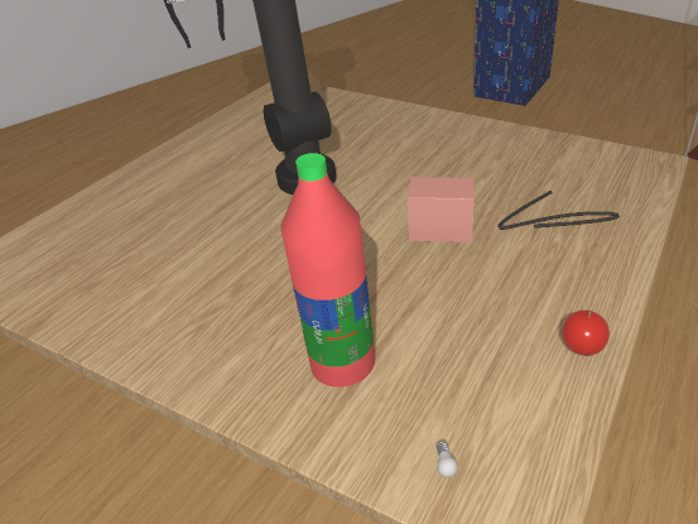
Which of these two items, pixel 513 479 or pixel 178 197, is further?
pixel 178 197

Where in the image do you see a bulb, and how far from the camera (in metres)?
(446, 461), 0.646 metres

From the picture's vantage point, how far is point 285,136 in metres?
1.054

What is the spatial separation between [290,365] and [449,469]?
26.9 centimetres

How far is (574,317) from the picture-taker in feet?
2.450

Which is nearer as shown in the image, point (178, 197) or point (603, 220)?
point (603, 220)

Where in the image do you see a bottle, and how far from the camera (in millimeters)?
(328, 277), 654 millimeters

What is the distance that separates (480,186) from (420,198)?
0.224 metres

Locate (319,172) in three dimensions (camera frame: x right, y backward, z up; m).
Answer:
(-0.029, -0.606, 0.092)

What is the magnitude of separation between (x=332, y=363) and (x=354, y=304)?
0.095 metres

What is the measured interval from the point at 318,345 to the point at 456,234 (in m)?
0.355

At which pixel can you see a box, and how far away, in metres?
(441, 208), 0.942 metres

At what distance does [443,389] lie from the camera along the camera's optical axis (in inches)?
29.50

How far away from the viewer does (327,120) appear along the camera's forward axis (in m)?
1.076

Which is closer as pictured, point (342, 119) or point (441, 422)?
point (441, 422)

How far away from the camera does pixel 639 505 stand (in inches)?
47.09

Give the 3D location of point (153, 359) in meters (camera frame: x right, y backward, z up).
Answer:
(-0.266, -0.851, -0.133)

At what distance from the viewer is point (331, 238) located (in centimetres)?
62.6

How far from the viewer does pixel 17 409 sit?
1614 millimetres

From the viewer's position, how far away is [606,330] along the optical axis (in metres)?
0.732
